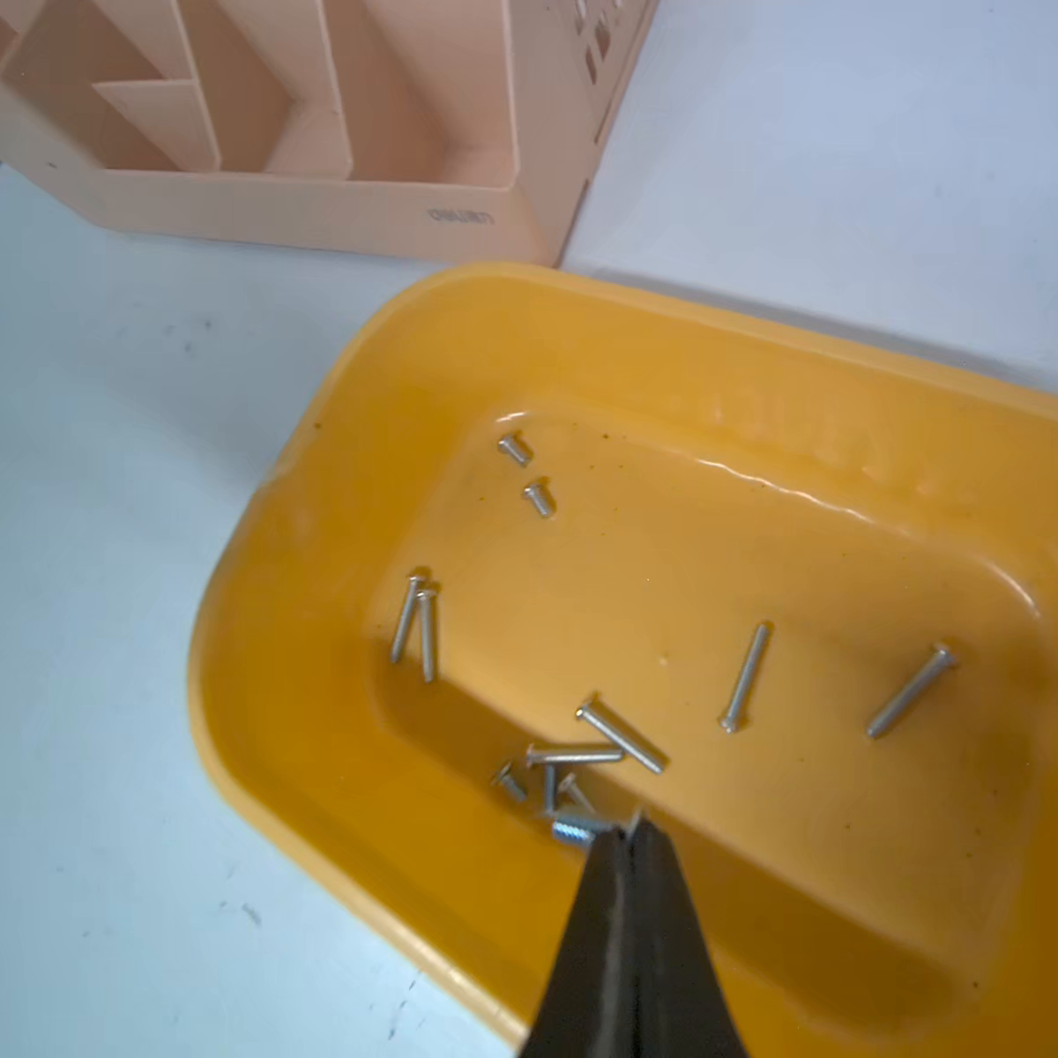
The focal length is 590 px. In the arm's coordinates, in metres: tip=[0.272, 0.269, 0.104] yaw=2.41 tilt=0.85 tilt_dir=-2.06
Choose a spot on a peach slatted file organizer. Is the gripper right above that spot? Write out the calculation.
Peach slatted file organizer: pixel (369, 126)
Going straight down, the gripper lands at: (698, 817)
Offset right in the image ~ -0.127 m
Offset up in the image ~ 0.254 m
Image right, in the arm's axes = (cos(yaw), sin(yaw)) = (cos(2.41), sin(2.41)) = (-0.744, 0.668)
Image up, in the arm's axes = (-sin(yaw), cos(yaw)) = (-0.668, -0.744)
Move = offset right * image right + offset up * image up = -0.127 * (-0.744, 0.668) + 0.254 * (-0.668, -0.744) = (-0.075, -0.274) m
New position = tip + move = (0.272, 0.269) + (-0.075, -0.274) = (0.197, -0.005) m
Distance to move = sqrt((-0.075)**2 + (-0.274)**2) = 0.284 m
Lined up (within 0.02 m)? 0.284 >= 0.02, so no
